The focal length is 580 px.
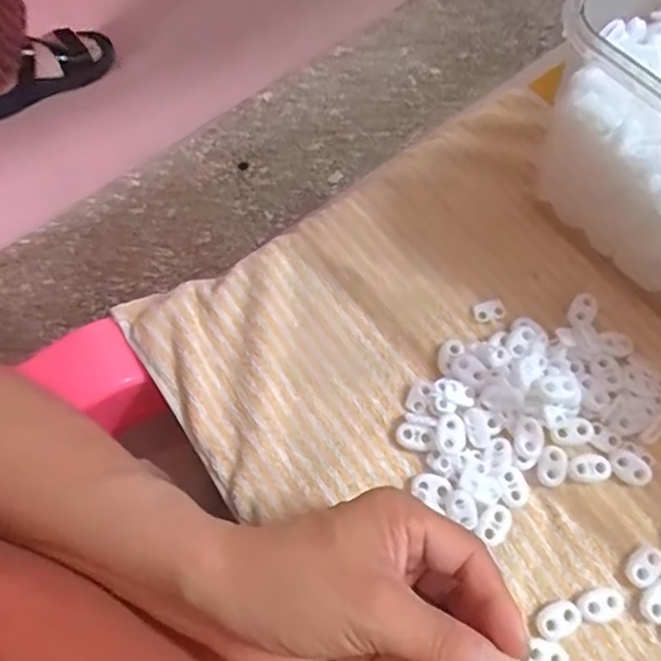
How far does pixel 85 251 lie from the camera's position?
0.914m

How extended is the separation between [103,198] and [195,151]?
16.8 cm

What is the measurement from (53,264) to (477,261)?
0.746 m

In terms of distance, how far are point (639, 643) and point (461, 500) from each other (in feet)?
0.364

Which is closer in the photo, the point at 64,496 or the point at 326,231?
the point at 64,496

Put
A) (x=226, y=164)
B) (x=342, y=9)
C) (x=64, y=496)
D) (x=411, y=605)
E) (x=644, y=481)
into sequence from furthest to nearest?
(x=342, y=9)
(x=226, y=164)
(x=644, y=481)
(x=64, y=496)
(x=411, y=605)

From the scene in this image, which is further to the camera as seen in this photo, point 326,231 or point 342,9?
point 342,9

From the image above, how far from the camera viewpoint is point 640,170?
27.6 centimetres

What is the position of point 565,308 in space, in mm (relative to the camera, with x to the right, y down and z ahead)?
(140, -13, 349)

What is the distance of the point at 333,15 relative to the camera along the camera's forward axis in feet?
4.780

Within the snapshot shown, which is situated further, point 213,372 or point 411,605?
point 213,372

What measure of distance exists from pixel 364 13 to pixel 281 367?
57.34 inches

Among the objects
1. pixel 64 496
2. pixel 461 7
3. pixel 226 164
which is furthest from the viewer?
pixel 461 7

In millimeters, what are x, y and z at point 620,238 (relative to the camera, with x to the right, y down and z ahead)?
(164, -52, 331)

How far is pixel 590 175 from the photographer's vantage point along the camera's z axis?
0.309 meters

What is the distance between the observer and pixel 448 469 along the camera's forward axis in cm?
31.8

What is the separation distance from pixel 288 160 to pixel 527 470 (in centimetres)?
75.1

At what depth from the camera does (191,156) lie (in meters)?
0.968

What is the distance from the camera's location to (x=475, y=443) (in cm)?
32.1

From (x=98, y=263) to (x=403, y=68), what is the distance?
0.642 m

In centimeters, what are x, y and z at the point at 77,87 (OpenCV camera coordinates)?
(-45.1, -43.3, 104.3)

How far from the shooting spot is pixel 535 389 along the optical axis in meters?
0.321

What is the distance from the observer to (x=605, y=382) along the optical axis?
32.9 centimetres
